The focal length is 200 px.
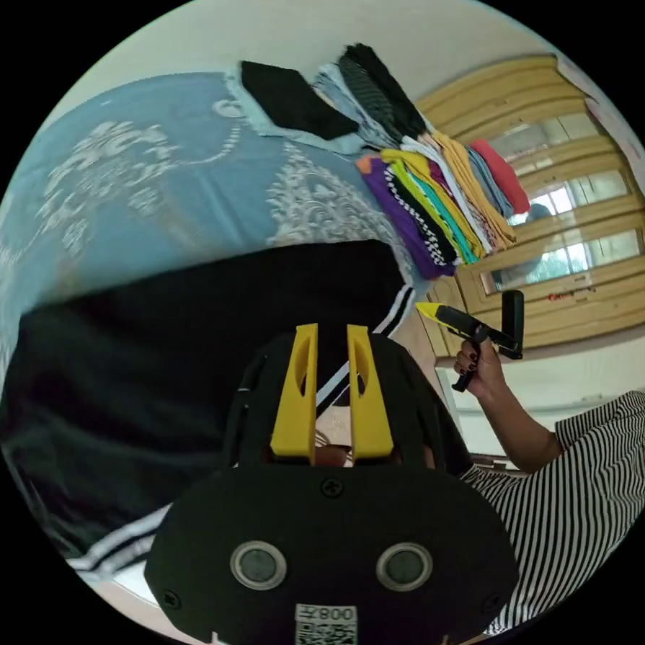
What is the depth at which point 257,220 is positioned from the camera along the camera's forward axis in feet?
1.231

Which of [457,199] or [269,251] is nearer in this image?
[269,251]

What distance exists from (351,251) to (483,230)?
473mm

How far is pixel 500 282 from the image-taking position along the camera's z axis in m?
1.372

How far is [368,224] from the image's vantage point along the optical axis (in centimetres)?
58.3

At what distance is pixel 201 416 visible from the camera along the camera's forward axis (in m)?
0.240

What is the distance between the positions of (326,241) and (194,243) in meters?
0.288

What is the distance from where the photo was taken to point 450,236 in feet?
1.886

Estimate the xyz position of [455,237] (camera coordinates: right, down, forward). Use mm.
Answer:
(441, -295, 563)

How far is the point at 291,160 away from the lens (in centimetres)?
46.2

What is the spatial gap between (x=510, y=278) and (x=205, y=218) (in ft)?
6.939

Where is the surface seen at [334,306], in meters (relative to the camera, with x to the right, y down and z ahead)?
(0.023, -0.032, 0.399)

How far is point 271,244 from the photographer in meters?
0.383

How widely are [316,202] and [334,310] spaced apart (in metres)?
0.303

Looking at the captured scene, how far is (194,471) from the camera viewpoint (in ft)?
0.669

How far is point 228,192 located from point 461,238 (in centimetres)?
68.3

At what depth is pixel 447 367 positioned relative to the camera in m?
2.044

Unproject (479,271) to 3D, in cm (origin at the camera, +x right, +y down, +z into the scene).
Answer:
(138.9, -48.3, 144.8)

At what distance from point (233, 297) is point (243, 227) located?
154 millimetres

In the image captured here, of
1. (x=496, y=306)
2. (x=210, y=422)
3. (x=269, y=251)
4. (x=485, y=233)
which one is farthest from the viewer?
(x=496, y=306)

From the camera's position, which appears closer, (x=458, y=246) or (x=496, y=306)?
(x=458, y=246)

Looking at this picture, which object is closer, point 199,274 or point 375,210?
point 199,274

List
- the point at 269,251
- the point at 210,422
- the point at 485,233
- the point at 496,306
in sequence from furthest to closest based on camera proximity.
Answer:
the point at 496,306, the point at 485,233, the point at 269,251, the point at 210,422
